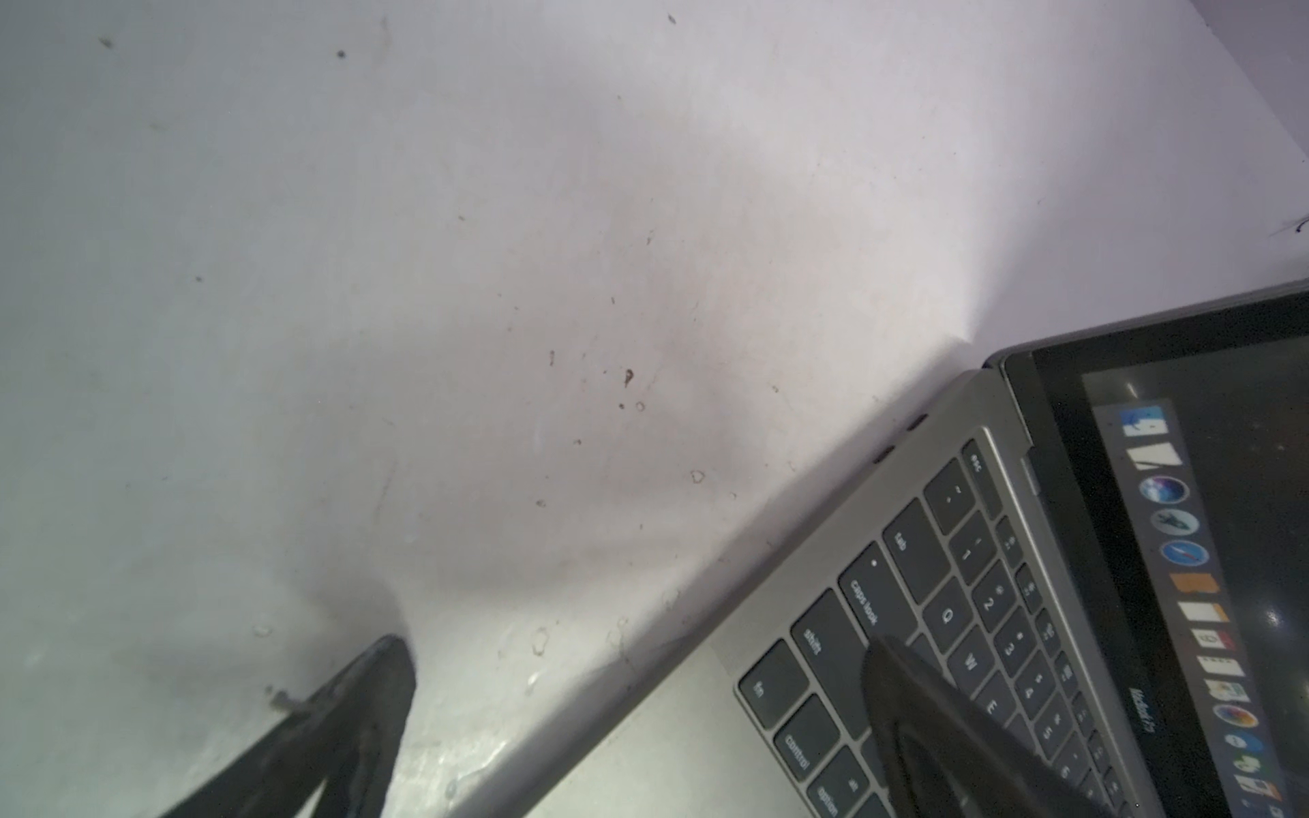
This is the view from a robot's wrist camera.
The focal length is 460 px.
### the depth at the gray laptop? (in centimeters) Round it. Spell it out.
fifteen centimetres

